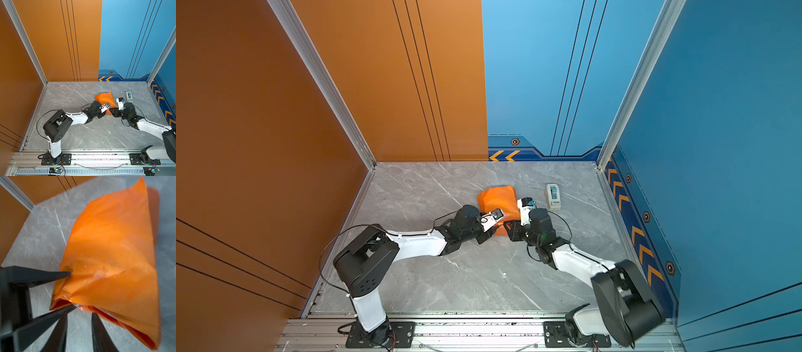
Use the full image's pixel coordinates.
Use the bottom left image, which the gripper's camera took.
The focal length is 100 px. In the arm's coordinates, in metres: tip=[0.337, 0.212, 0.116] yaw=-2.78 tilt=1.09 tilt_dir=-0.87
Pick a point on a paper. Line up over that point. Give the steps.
Paper: at (109, 252)
Spot straight below the gripper: (110, 319)
Offset right in the image ~ 0.034 m
Offset up in the image ~ 0.071 m
Image right, in the arm's axes = (cos(yaw), sin(yaw)) = (cos(-2.78), sin(-2.78)) = (-0.935, -0.354)
Image up, in the arm's axes = (-sin(yaw), cos(yaw)) = (0.354, -0.935)
Move = offset right * image right + offset up * image up = 0.034 * (-0.935, -0.354) + 0.071 * (0.354, -0.935) = (-0.007, -0.078) m
Target = tip + move = (0.337, 0.212) + (-0.007, -0.078) = (0.330, 0.134) m
Distance to move = sqrt((-0.007)**2 + (-0.078)**2) = 0.078 m
Lined up already (within 0.02 m)? 0.078 >= 0.02, so no
